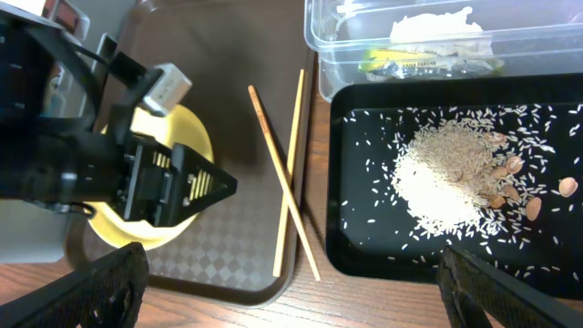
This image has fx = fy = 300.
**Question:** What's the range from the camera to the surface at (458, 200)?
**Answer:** ~11.2 inches

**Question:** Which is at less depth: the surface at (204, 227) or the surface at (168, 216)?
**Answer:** The surface at (168, 216)

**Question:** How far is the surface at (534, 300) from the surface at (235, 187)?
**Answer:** ~9.5 inches

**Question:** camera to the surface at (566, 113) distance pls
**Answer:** ~11.1 inches

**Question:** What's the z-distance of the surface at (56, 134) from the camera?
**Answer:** ~7.7 inches

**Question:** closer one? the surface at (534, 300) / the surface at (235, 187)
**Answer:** The surface at (534, 300)

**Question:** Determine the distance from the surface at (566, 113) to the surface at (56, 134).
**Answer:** ~17.1 inches

